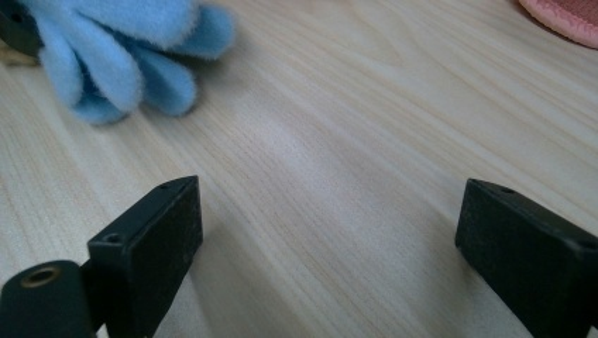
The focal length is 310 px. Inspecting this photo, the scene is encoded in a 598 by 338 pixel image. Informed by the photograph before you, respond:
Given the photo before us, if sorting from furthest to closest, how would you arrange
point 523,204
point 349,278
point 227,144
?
point 227,144 > point 349,278 > point 523,204

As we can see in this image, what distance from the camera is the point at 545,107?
0.128 m

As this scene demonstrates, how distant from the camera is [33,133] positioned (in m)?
0.123

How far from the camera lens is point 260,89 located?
5.26 inches

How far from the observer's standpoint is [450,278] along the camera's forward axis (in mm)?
97

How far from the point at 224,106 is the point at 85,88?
5.2cm

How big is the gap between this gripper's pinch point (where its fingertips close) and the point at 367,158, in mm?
21

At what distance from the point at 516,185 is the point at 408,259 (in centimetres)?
5.2

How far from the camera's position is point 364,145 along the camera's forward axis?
120mm

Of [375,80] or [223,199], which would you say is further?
[375,80]

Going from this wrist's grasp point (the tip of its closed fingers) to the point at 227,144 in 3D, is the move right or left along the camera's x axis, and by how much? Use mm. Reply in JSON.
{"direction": "left", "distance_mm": 36}

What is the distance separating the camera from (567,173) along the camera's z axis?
114mm

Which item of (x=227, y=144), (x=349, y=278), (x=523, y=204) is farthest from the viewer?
(x=227, y=144)

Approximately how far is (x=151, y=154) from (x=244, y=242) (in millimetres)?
52

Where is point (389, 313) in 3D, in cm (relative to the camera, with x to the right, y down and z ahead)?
(2.7, 4.4, 9.2)

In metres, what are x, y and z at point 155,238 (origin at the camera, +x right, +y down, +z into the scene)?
(-0.029, 0.014, 0.062)

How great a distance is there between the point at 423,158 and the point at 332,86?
0.049 metres

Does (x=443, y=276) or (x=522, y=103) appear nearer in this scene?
(x=443, y=276)

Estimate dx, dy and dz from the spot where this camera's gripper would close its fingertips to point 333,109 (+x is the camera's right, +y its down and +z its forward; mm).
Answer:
(6, -31, 16)

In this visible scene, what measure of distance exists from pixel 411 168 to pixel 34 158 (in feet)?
0.474

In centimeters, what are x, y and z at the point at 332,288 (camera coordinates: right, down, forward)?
(1.0, 3.7, 9.5)

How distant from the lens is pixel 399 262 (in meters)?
0.099

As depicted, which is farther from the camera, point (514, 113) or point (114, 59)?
point (514, 113)

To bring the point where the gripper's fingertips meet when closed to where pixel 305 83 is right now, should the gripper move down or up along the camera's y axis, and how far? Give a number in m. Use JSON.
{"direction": "up", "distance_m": 0.044}

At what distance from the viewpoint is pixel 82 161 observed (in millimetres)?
117

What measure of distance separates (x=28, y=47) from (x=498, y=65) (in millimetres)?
200

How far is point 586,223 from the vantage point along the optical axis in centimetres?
10.5
